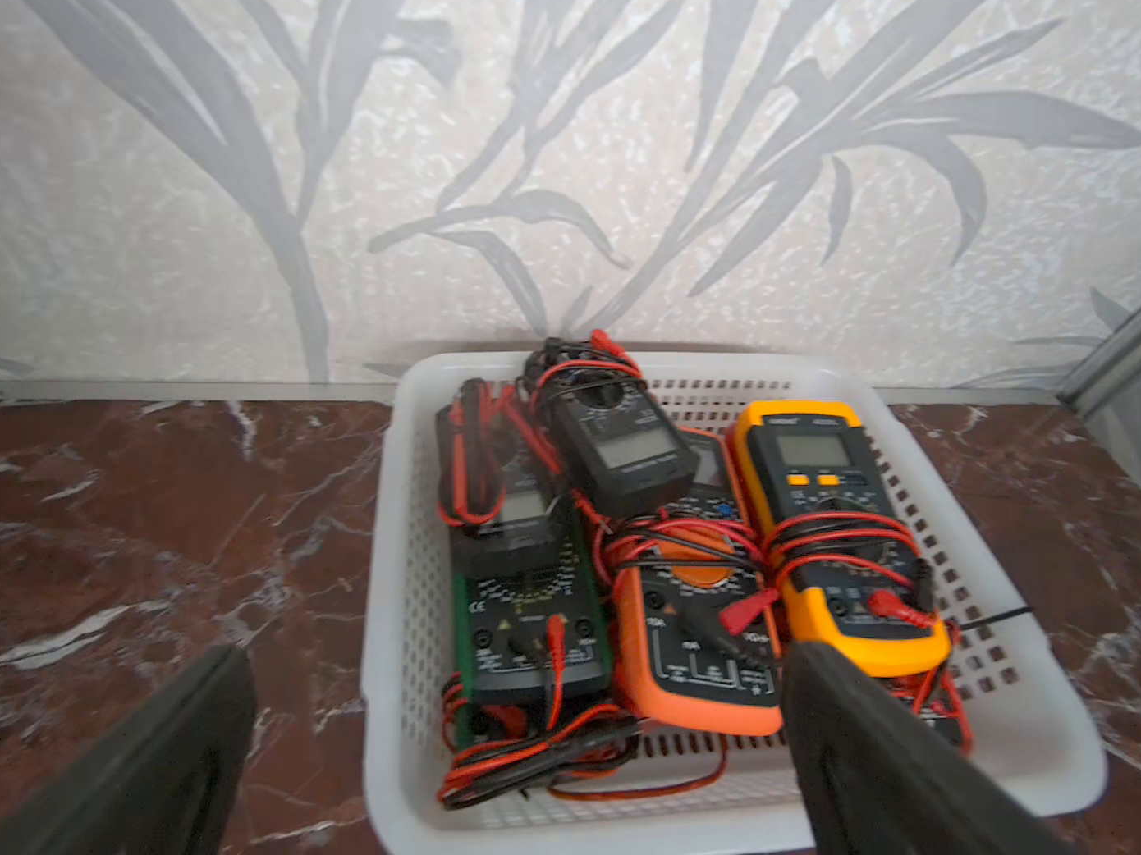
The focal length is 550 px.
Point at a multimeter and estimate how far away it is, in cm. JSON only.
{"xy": [801, 446], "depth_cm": 32.9}
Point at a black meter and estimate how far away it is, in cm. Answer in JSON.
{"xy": [626, 456], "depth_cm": 30.3}
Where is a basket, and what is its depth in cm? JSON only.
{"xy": [1037, 740], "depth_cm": 27.2}
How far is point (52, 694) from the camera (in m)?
0.325
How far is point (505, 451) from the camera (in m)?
0.349
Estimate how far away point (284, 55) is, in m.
0.341
